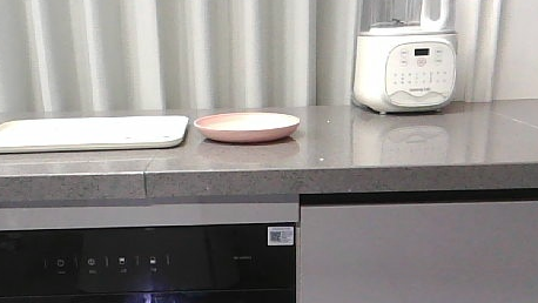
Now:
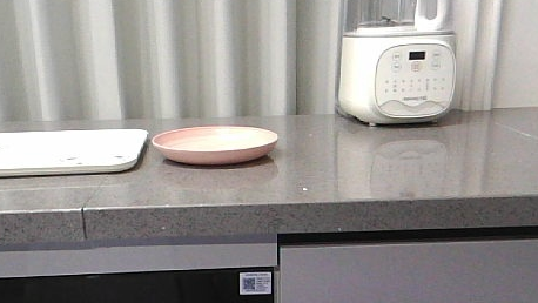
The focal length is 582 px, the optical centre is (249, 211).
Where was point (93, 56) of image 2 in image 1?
[138, 54]
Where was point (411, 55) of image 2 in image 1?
[417, 52]
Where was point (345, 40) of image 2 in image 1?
[360, 39]
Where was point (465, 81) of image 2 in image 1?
[468, 75]
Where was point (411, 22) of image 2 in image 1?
[418, 23]
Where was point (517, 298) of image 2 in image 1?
[497, 251]
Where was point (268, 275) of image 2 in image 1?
[291, 229]
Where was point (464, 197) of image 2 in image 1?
[451, 165]
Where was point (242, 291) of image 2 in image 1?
[270, 243]
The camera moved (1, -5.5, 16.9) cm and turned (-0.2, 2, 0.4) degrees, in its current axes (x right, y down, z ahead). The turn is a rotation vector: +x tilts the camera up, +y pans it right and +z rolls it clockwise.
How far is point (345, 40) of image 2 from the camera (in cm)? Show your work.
Same point in image 1: (360, 39)
Lens distortion: small
Without the rotation = (360, 39) rotated by (0.2, -2, -0.4) degrees = (338, 37)
Shift in x = 338 − 345 = -7 px, too small to triangulate
Estimated depth ≈ 114.9 cm
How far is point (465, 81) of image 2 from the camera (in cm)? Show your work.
Same point in image 1: (468, 75)
Lens distortion: small
Without the rotation = (468, 75) rotated by (0.2, -2, -0.4) degrees = (444, 73)
Shift in x = 444 − 465 = -21 px
Pixels from centre = 444 − 249 = 195 px
Depth = (focal length × move right − pixels from centre × move ahead) ÷ shift = (582 × 1 − 195 × 16.9) ÷ (-21) = (582 − 3295.5) ÷ (-21) = -2713.5 ÷ (-21) = 129.2 cm
